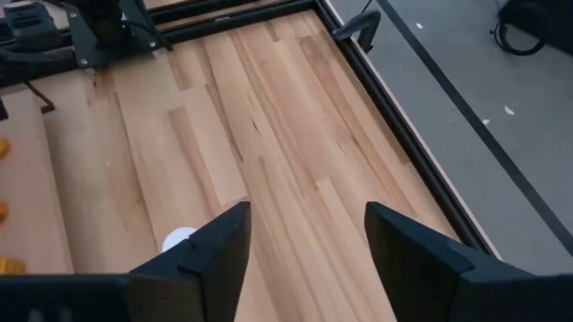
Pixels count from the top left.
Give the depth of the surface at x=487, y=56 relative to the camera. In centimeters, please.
About 173.1 cm
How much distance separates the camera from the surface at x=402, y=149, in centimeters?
About 46.1 cm
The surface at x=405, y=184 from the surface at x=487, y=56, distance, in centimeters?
About 178.9 cm
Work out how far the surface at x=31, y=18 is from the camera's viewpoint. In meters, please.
About 0.283 m
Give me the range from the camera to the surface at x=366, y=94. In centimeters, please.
About 49.9 cm
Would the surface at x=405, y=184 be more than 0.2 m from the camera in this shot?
Yes
